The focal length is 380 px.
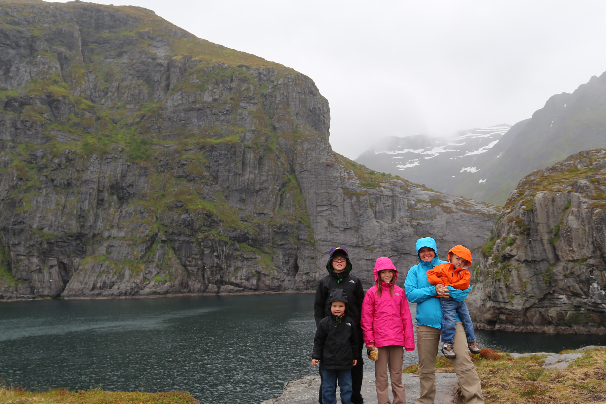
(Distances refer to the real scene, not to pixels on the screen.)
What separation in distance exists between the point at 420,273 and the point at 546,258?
50418 mm

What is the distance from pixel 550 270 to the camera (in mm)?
49061

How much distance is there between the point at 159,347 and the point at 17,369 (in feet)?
43.8

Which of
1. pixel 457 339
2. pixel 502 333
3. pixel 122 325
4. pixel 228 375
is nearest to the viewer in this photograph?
pixel 457 339

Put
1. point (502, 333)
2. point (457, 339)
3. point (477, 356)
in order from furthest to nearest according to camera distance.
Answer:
point (502, 333) → point (477, 356) → point (457, 339)

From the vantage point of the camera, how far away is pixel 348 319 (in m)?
9.56

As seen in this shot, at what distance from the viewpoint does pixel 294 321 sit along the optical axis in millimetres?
63058

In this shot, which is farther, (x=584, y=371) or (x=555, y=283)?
(x=555, y=283)

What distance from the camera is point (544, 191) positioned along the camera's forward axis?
2076 inches

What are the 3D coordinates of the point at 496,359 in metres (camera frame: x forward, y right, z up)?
(16.41, 8.66, -7.08)

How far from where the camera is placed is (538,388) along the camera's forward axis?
968cm

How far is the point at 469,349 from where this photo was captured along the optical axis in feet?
30.7

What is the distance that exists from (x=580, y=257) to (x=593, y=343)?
11189 mm

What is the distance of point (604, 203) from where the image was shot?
45305mm

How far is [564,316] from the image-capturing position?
46873 millimetres

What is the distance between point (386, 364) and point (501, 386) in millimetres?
3998

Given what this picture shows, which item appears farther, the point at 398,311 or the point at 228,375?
the point at 228,375

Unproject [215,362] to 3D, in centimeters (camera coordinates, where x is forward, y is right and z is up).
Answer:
(3693, -861, -1594)

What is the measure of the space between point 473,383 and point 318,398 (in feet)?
17.4

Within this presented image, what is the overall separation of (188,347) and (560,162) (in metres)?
67.9

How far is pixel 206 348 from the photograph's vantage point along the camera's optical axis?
143 feet

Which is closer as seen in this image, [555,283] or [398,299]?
[398,299]

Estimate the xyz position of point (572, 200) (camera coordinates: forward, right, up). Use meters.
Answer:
(49.39, 35.75, 0.12)
